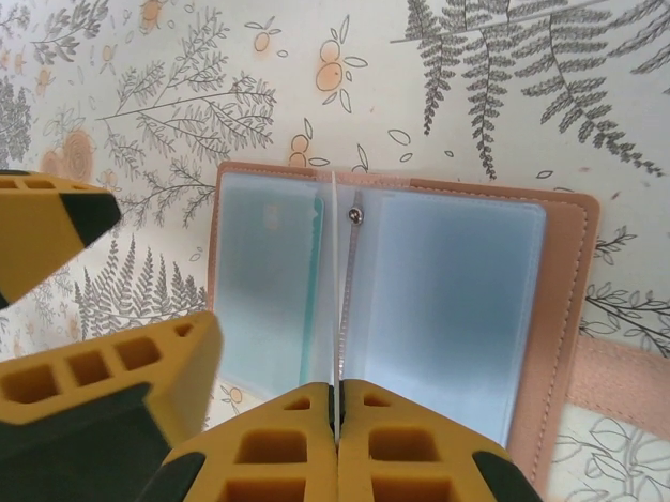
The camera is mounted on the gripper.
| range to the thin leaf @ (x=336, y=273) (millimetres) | 163 |
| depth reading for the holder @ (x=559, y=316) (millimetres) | 125 |
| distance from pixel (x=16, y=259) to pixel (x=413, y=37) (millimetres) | 183 |
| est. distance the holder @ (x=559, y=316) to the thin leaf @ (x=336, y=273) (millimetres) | 77 |
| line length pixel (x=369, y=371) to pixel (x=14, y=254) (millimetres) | 155 |
